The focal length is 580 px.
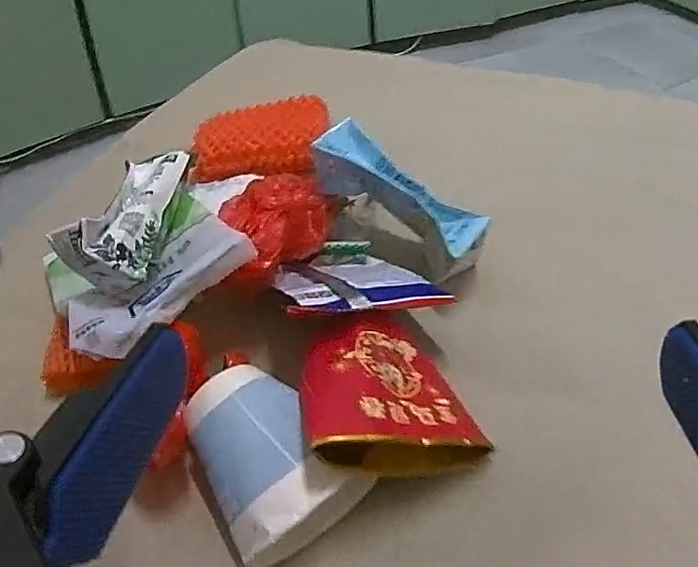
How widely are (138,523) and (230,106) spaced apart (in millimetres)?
411

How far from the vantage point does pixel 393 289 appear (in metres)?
0.288

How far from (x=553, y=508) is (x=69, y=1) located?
5.003ft

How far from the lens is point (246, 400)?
0.810 ft

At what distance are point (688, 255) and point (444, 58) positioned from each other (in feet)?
5.099

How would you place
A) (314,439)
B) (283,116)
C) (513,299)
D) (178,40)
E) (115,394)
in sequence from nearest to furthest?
(115,394), (314,439), (513,299), (283,116), (178,40)

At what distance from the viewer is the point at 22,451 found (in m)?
0.080

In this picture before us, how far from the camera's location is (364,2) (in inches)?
62.47

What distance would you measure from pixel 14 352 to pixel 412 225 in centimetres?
27.9

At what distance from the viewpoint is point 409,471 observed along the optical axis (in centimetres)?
23.1

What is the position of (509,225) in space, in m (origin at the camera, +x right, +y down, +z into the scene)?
(0.109, -0.039, 0.379)

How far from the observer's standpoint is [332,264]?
1.147 feet

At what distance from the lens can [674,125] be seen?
1.442 feet

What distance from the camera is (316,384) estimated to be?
0.236 metres

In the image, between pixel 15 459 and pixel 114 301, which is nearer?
pixel 15 459

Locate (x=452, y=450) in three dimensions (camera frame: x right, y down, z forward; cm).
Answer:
(4.4, 7.6, 24.6)

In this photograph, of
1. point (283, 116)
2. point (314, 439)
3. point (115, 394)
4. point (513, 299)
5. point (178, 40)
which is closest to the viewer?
point (115, 394)

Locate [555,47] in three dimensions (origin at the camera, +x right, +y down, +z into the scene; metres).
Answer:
(0.697, -0.791, 1.730)

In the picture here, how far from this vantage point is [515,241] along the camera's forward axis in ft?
1.203

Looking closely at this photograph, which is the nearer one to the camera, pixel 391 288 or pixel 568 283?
pixel 391 288

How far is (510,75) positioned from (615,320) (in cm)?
32.8

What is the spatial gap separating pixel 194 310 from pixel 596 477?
0.249 m

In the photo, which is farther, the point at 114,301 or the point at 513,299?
the point at 513,299
